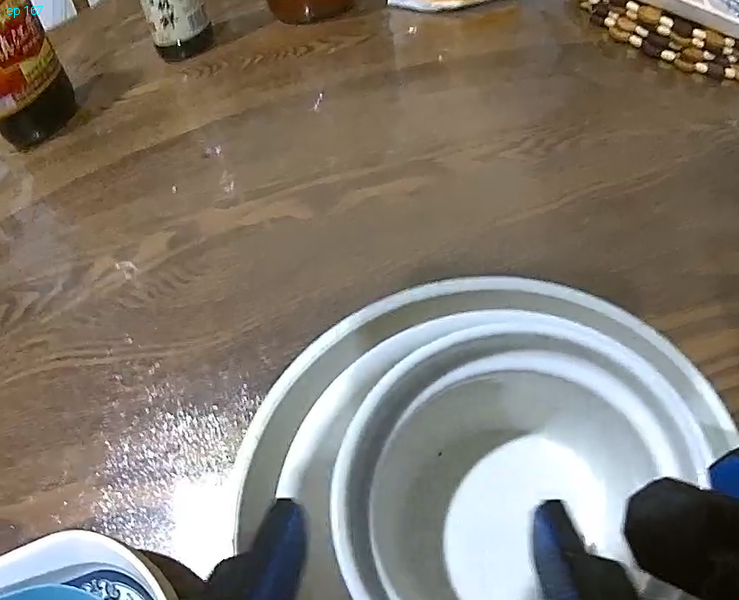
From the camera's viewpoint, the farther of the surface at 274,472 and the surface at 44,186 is the surface at 44,186.
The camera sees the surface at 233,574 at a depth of 86 mm.
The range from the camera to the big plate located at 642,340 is 135 mm.
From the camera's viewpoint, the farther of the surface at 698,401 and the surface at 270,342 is the surface at 270,342.
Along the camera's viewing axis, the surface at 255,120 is 293 mm out.
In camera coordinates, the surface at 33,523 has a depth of 178 mm.
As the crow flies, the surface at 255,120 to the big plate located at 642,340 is 241 mm.
